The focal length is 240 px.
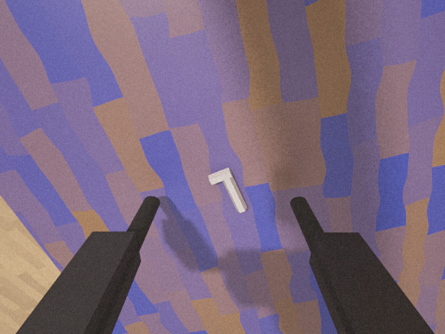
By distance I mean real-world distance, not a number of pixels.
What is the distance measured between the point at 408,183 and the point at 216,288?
169 mm

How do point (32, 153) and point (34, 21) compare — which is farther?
point (32, 153)

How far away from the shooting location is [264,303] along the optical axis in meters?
0.216

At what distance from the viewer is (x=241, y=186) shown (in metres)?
0.164

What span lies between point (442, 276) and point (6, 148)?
34.4 cm

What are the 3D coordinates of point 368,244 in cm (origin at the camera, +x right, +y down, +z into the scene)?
(11.5, 6.0, 18.6)

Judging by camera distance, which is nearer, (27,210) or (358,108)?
(358,108)

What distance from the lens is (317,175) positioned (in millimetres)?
161

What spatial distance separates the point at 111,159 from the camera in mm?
155

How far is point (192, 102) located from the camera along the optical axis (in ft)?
0.458

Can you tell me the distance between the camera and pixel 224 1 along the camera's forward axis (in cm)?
11.9

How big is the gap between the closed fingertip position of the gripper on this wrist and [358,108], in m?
0.098

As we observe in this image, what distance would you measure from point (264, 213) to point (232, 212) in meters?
0.024

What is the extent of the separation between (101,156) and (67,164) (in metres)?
0.024

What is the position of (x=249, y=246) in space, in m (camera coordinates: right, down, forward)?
(0.021, 0.062, 0.187)

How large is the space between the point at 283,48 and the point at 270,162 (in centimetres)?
6.7

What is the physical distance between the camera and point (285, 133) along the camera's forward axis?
14.8 cm

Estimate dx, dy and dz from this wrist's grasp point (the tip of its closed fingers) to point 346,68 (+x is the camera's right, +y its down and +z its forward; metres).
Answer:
(0.068, -0.076, -0.022)

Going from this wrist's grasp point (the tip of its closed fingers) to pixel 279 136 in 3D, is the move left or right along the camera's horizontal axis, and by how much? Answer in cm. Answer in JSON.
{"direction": "right", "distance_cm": 3.4}

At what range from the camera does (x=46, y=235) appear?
181 mm

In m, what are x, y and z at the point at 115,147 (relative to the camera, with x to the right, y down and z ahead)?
(-0.068, -0.013, 0.151)

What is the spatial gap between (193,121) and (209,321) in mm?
192

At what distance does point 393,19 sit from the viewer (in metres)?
0.123

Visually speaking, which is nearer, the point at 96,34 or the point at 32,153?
the point at 96,34
